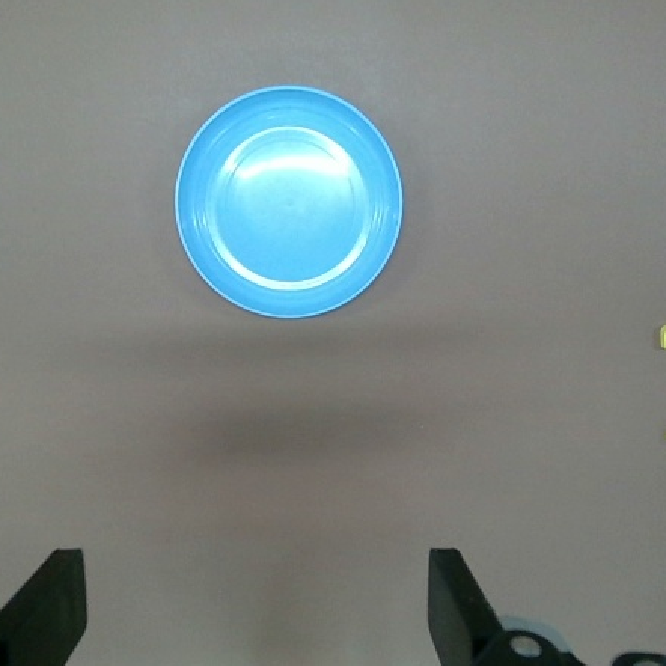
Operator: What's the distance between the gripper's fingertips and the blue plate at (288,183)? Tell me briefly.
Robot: My estimate: 0.409 m.
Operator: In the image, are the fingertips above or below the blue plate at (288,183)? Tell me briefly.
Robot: In the image, the fingertips are below the blue plate at (288,183).
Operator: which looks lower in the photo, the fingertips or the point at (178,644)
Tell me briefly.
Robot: The point at (178,644) is lower in the photo.
